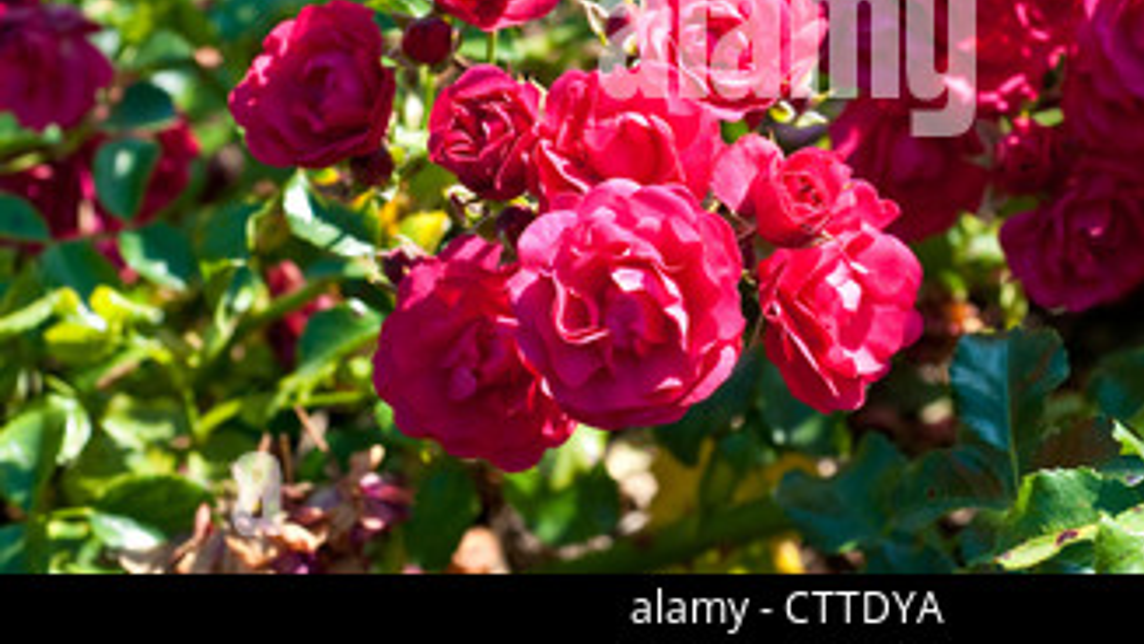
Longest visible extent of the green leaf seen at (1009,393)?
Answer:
My estimate is 0.040 m.
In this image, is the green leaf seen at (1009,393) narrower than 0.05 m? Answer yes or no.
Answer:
yes
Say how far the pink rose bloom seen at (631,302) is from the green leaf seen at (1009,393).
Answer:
The distance is about 0.138 m.
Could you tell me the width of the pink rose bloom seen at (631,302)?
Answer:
0.052 m wide.
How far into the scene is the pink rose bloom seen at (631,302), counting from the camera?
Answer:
Approximately 0.583 m.
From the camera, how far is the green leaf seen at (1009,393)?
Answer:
About 0.684 m from the camera.
